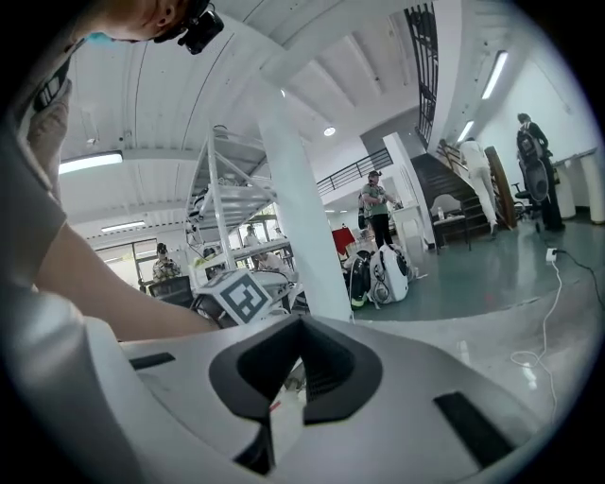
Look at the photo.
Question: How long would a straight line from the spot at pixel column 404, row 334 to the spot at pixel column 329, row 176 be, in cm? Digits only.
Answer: 629.0

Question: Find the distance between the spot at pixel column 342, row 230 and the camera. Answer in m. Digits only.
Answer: 2.701

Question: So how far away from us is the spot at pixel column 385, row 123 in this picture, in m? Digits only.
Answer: 4.078

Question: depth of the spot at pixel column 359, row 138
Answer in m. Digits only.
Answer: 4.830

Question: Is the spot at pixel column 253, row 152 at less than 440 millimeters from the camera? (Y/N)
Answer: N.

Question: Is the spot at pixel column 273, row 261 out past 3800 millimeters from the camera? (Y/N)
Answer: N.

